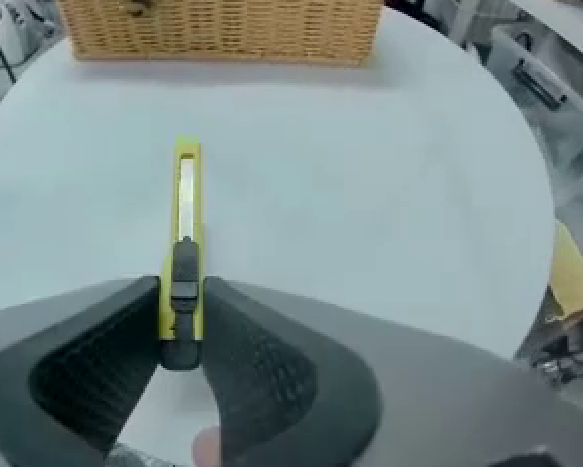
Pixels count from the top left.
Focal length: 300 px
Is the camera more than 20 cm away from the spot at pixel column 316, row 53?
Yes.
